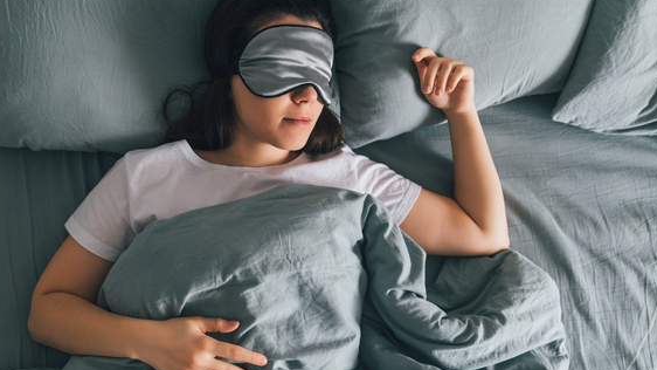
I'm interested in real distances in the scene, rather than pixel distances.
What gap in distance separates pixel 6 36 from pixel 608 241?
3.88 ft

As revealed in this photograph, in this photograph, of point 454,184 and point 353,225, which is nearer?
point 353,225

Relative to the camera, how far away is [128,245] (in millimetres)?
915

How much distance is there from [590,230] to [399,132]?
0.44 metres

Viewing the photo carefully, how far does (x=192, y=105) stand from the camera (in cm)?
97

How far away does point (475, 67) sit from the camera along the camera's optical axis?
3.27 feet

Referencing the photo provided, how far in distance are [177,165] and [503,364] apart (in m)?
0.67

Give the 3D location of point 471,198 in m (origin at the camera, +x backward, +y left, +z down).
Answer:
(-0.98, -0.27, 0.03)

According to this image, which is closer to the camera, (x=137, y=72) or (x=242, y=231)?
(x=242, y=231)

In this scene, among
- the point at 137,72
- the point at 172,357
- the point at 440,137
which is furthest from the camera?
the point at 440,137

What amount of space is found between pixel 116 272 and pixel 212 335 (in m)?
0.18

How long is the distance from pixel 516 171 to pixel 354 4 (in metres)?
0.48

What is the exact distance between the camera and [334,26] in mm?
1007

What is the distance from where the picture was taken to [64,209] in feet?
3.17

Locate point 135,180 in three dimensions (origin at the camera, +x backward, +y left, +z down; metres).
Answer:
(-0.91, 0.34, -0.01)

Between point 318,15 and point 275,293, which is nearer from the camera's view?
point 275,293

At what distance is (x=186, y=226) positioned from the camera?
2.65ft

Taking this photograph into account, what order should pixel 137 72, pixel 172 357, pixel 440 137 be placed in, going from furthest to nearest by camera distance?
pixel 440 137
pixel 137 72
pixel 172 357

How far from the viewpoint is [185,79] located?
0.96 meters

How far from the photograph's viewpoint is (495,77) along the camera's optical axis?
1.01 meters

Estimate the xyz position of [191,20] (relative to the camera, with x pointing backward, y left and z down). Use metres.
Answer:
(-0.95, 0.25, -0.30)

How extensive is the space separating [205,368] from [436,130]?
0.67m

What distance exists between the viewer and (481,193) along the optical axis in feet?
3.20
